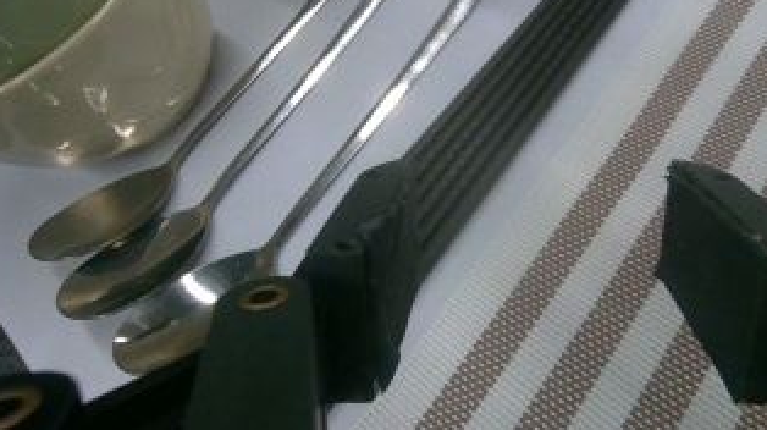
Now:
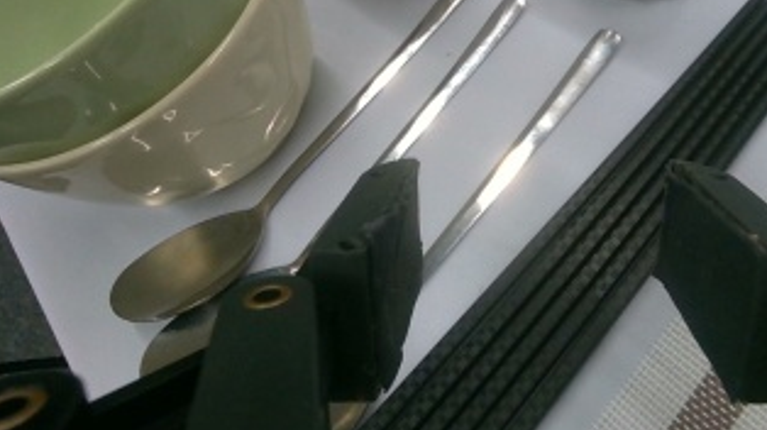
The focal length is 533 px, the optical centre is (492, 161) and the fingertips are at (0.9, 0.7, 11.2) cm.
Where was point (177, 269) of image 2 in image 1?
[93, 221]
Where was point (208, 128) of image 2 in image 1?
[109, 85]
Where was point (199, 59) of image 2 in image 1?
[84, 18]
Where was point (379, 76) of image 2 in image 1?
[278, 43]
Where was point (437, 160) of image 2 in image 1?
[325, 106]
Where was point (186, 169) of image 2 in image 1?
[92, 124]
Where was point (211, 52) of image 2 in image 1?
[96, 11]
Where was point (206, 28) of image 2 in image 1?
out of view
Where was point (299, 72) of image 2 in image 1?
[196, 39]
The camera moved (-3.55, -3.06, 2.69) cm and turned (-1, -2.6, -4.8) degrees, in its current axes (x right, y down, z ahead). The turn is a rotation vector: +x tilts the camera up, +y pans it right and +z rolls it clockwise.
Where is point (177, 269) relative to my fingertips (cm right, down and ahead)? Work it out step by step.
Same point in image 1: (93, 221)
Lens distortion: small
With the camera's turn undone = (93, 221) rotated by (1, 2.6, 4.8) degrees = (127, 178)
Shift in y = 178 − 269 = -91 px
Pixels from centre = 178 − 161 = 17 px
Depth = (focal length × move down − pixels from centre × move ahead) ÷ shift = (533 × (-3.06) − 17 × 2.69) ÷ (-91) = (-1630.98 − 45.73) ÷ (-91) = -1676.71 ÷ (-91) = 18.4 cm
Right of the camera ≈ -11.0 cm
Down from the camera ≈ 3.8 cm
From the fingertips = (right, down, depth) − fingertips = (-11.0, 3.8, 18.4) − (0.9, 0.7, 11.2) = (-11.9, 3.1, 7.2) cm
Would the fingertips close on that exact spot? no
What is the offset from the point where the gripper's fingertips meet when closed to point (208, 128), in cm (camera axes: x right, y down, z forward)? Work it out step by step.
Same point in image 1: (109, 85)
Lens distortion: small
With the camera's turn undone = (109, 85) rotated by (1, 2.6, 4.8) degrees = (151, 48)
Shift in y = 48 − 128 = -80 px
Pixels from centre = 48 − 161 = -113 px
Depth = (focal length × move down − pixels from centre × move ahead) ÷ shift = (533 × (-3.06) − (-113) × 2.69) ÷ (-80) = (-1630.98 − (-303.97)) ÷ (-80) = -1327.01 ÷ (-80) = 16.6 cm
Right of the camera = (x − centre x) × depth ÷ focal length = (208 − 492) × 16.6 ÷ 533 = -8.8 cm
Down from the camera = (y − centre y) × depth ÷ focal length = (128 − 161) × 16.6 ÷ 533 = -1.0 cm
From the fingertips = (right, down, depth) − fingertips = (-8.8, -1.0, 16.6) − (0.9, 0.7, 11.2) = (-9.7, -1.7, 5.4) cm
Would the fingertips close on that exact spot? no
